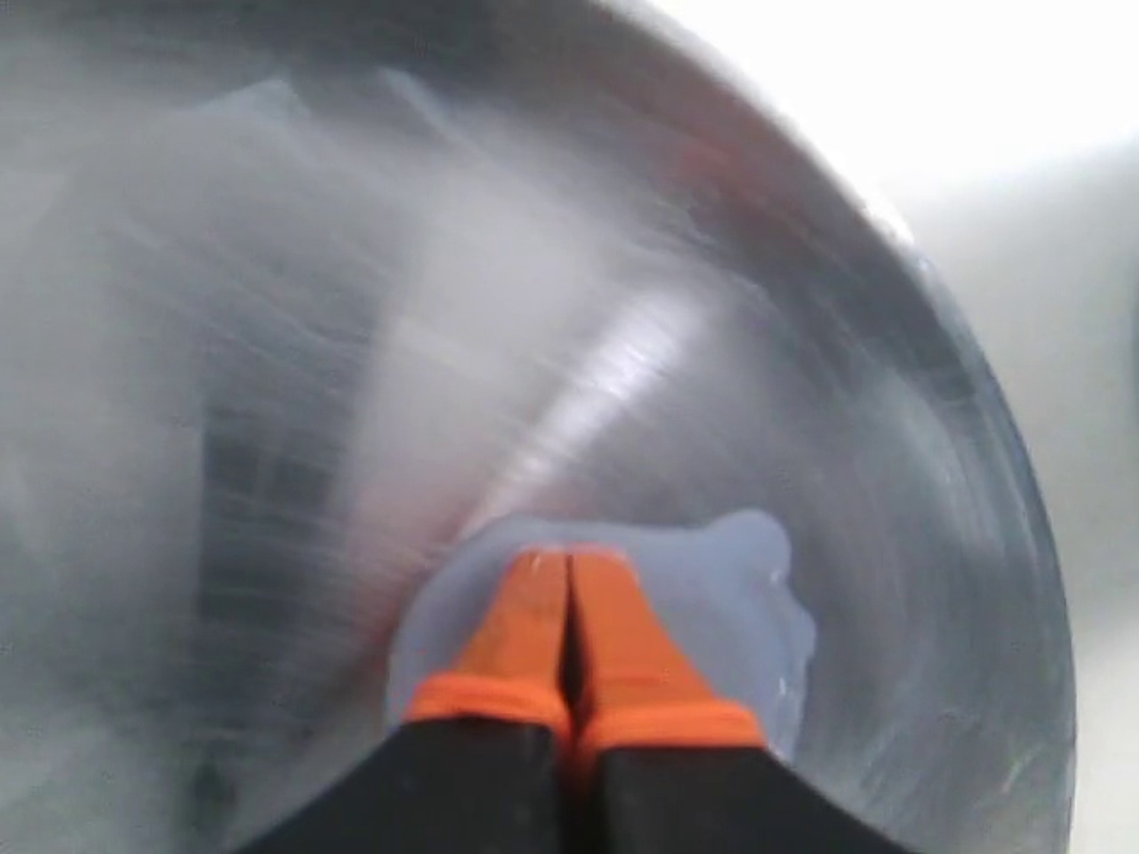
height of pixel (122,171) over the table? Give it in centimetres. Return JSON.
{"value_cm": 0.0}
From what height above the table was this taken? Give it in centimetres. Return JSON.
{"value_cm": 11.4}
